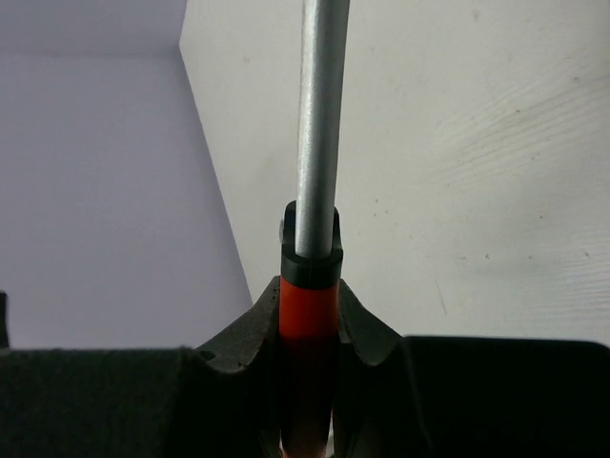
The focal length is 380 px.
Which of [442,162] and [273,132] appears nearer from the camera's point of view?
[442,162]

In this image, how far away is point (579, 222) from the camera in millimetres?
208

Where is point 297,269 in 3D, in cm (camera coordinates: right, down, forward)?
(-0.3, 0.9, 9.0)

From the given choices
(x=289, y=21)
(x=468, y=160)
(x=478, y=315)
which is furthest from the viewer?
(x=289, y=21)

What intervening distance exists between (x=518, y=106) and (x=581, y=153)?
0.05 metres

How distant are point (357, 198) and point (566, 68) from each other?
0.21 meters

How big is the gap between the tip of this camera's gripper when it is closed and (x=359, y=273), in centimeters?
26.8

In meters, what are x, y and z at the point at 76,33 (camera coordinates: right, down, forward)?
(-0.441, -0.375, 0.702)

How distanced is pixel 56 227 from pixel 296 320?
78.2 cm

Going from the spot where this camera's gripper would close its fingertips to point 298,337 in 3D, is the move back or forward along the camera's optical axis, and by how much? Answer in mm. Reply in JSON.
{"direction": "back", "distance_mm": 54}

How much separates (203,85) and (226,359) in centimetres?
75.7

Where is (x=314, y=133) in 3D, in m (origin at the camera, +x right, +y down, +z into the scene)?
(0.001, -0.022, 0.082)

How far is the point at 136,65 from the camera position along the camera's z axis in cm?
83.5

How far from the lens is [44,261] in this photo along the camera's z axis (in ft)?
2.26

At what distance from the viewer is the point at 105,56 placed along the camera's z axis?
0.78m

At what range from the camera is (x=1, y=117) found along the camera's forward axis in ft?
2.34

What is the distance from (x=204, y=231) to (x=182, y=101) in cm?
31.2

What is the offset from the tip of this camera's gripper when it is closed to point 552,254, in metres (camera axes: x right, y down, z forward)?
(0.149, -0.010, 0.075)

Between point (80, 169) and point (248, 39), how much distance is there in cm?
46.4

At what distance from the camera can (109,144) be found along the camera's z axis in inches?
30.76

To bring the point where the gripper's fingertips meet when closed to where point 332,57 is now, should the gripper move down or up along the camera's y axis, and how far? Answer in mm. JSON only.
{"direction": "up", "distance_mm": 59}

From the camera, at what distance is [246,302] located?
0.82m

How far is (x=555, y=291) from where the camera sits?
22.7cm

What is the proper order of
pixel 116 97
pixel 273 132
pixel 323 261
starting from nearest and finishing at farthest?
pixel 323 261, pixel 273 132, pixel 116 97

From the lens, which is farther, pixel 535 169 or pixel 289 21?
pixel 289 21

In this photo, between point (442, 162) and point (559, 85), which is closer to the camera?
point (559, 85)

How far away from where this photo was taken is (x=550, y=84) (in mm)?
204
